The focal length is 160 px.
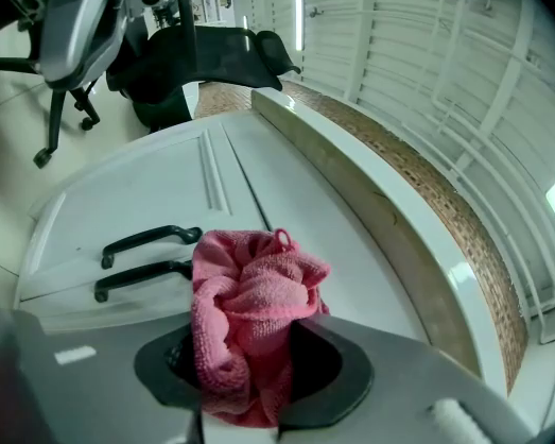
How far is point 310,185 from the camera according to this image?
190 mm

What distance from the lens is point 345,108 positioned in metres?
1.78

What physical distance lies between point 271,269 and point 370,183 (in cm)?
12.2

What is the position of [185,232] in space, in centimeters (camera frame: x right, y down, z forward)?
(-8.6, 0.9, 13.4)

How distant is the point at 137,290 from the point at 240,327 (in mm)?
112

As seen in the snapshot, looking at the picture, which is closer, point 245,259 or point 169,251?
point 245,259

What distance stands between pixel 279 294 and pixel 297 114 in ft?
0.79

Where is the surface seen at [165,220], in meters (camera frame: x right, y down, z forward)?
(-0.128, -0.003, 0.156)

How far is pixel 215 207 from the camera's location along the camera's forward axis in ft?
0.56

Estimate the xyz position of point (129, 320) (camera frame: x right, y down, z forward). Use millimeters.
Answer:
(-125, 86, 90)

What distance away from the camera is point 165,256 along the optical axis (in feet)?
0.42

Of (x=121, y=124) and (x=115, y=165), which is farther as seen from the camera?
(x=121, y=124)

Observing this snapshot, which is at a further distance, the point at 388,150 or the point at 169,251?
the point at 388,150

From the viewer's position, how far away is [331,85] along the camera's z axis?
2.28 metres

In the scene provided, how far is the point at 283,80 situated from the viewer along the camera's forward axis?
9.323 feet

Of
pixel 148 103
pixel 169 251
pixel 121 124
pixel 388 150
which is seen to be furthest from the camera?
pixel 388 150

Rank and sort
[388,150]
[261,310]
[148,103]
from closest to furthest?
[261,310] → [148,103] → [388,150]

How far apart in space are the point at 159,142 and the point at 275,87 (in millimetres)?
655

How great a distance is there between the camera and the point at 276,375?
0.214 ft

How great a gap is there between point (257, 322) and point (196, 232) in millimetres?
109

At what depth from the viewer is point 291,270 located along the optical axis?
9.1 centimetres

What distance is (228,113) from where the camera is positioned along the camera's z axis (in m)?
0.32

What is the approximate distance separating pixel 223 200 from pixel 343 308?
0.520 ft
